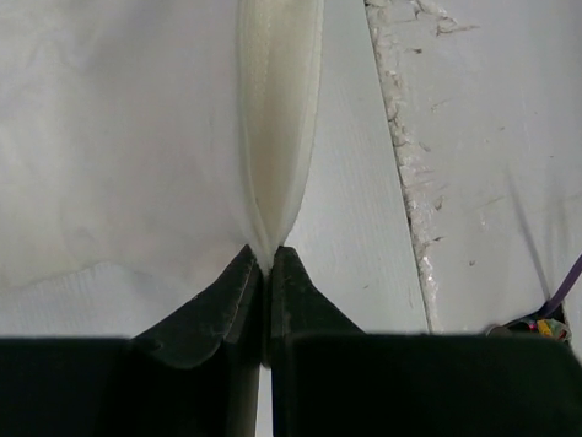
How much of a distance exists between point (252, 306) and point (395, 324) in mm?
258

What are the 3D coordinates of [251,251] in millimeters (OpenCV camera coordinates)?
(-11, 9, 137)

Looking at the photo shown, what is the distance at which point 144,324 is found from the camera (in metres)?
0.278

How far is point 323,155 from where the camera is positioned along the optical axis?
1.019 ft

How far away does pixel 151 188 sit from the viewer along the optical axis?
26.7cm

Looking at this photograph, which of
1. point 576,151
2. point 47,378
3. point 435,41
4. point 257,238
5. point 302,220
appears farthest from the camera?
point 576,151

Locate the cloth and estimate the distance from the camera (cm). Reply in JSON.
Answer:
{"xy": [60, 123], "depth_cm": 25.7}

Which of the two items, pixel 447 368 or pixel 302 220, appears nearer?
pixel 447 368

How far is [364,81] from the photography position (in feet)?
1.044

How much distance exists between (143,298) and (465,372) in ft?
0.870

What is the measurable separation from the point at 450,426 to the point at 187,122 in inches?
9.98

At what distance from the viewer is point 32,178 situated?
25.4 centimetres

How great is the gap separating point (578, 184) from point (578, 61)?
0.326ft

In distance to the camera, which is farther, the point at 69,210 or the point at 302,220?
the point at 302,220

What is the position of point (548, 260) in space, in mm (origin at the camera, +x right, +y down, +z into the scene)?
(204, 33, 380)

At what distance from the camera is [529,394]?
32 millimetres

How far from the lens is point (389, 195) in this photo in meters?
0.329

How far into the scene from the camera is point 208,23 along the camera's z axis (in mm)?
249
